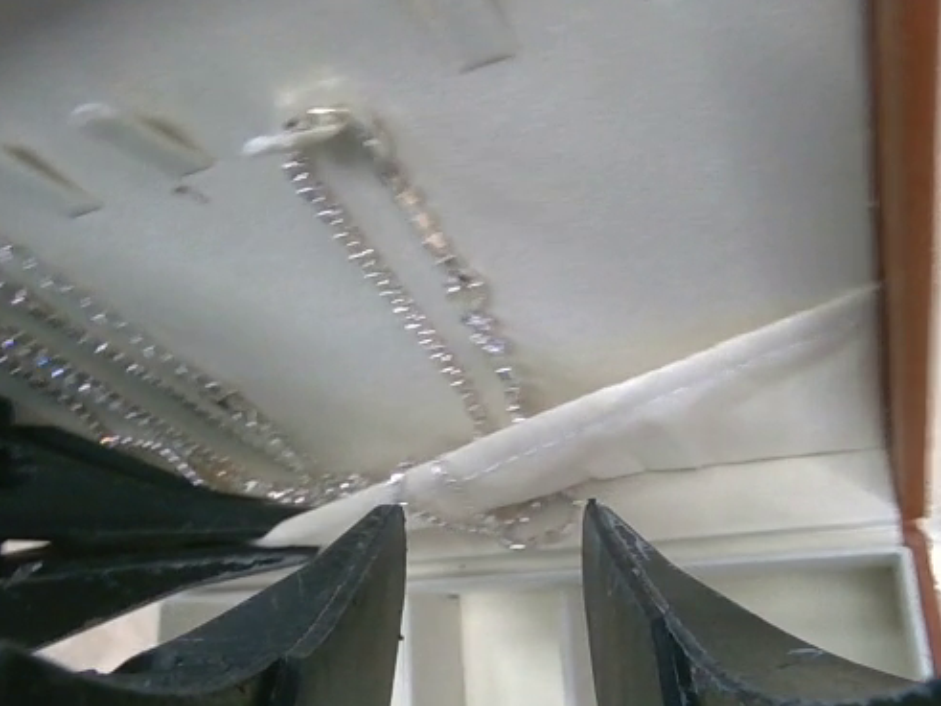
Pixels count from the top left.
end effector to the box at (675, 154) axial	1.8 centimetres.
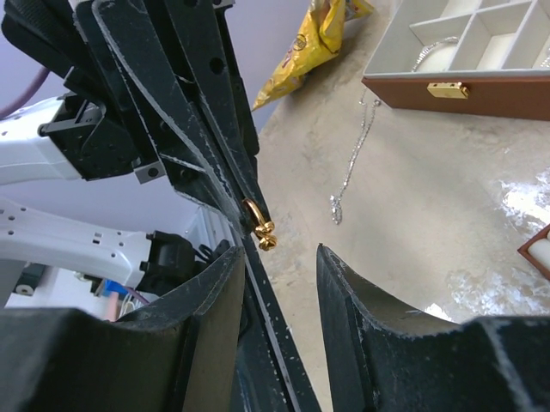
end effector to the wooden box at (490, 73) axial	15.9 centimetres.
